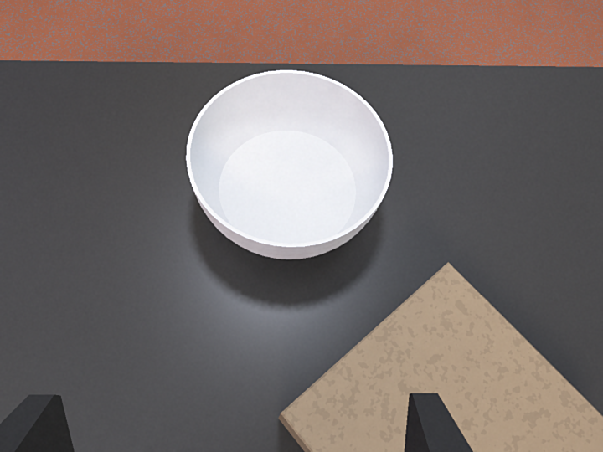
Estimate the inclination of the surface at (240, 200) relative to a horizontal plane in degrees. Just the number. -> 0
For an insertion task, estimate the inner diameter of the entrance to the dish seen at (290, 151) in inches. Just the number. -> 3.9
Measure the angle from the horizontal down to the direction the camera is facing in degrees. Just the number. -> 66
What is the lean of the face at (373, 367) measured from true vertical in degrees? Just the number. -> 90
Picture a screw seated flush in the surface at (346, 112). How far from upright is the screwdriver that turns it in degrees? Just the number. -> 82
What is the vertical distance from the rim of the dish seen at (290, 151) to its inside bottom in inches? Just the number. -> 1.5
